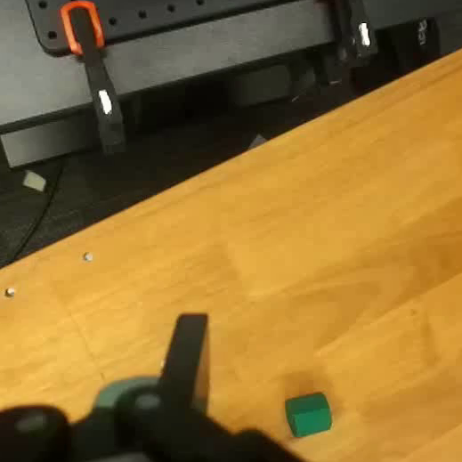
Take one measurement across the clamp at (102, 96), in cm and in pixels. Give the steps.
Actual size ≈ 12.2 cm
Edge pixels: (75, 1), (118, 152)
Size in pixels = √((118 - 75)² + (152 - 1)²) = 157 px
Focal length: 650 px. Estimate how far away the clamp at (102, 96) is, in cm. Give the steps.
Distance = focal length × actual size / size in pixels = 650 × 12.2 / 157 = 50.5 cm
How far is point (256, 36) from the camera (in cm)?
57.9
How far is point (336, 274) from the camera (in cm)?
68.5
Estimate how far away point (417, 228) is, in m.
0.70
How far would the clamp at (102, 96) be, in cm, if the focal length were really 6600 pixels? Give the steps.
Distance = focal length × actual size / size in pixels = 6600 × 12.2 / 157 = 512.9 cm
